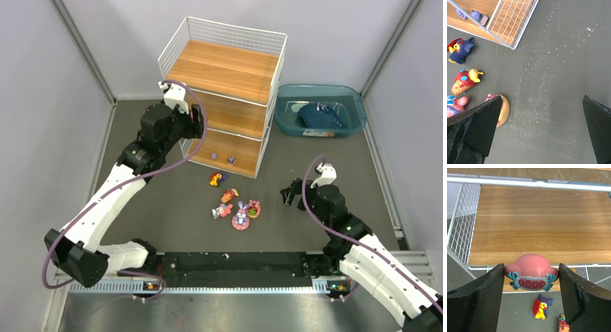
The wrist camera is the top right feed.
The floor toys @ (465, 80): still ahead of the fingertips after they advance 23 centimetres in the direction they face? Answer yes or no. No.
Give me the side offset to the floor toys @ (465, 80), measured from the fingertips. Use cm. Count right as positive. -16.0
